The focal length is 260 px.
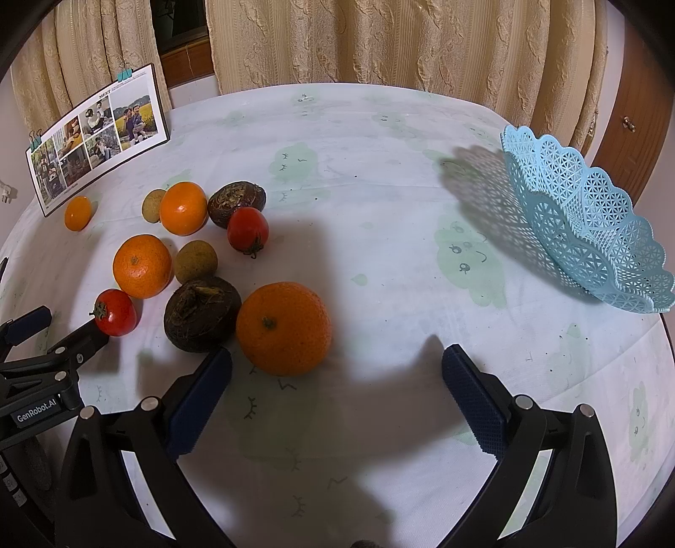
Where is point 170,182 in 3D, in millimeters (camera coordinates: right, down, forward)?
(-168, -96, 215)

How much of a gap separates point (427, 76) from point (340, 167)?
51.0 centimetres

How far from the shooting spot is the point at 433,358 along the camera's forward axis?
11.2 cm

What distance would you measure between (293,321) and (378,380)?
1.88 inches

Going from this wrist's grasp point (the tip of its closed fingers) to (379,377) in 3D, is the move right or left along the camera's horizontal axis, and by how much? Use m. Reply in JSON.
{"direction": "right", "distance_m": 0.019}

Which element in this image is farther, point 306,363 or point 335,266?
point 335,266

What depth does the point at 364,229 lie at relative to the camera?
162mm

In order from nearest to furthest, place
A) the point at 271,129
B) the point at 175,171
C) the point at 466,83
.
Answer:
1. the point at 175,171
2. the point at 271,129
3. the point at 466,83

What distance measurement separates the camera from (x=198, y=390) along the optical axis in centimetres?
7.4

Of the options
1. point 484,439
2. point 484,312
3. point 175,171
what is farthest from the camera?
point 175,171

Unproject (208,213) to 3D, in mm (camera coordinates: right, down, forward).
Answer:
(-88, -44, 163)

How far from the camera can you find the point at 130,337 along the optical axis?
0.385ft

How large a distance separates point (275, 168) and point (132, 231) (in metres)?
0.142

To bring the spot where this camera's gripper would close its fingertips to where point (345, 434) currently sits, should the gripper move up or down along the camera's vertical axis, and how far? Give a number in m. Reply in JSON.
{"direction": "down", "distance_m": 0.029}

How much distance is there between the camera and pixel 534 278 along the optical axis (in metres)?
0.138

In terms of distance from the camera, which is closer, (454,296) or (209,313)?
(209,313)

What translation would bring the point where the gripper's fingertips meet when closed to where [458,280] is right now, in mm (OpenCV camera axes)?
(70, -34, 9)

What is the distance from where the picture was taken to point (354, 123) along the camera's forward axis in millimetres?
275

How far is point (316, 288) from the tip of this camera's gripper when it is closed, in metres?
0.033

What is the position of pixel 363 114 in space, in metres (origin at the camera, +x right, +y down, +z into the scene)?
(0.039, -0.217, 0.297)

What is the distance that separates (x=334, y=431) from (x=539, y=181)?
0.921 feet

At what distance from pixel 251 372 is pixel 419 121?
1.130 feet

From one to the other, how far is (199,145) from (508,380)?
0.374m

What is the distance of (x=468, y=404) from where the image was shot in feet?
0.254

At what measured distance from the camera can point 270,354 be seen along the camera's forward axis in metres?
0.090

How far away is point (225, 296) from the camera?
113 millimetres

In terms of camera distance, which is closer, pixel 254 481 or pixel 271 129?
pixel 254 481
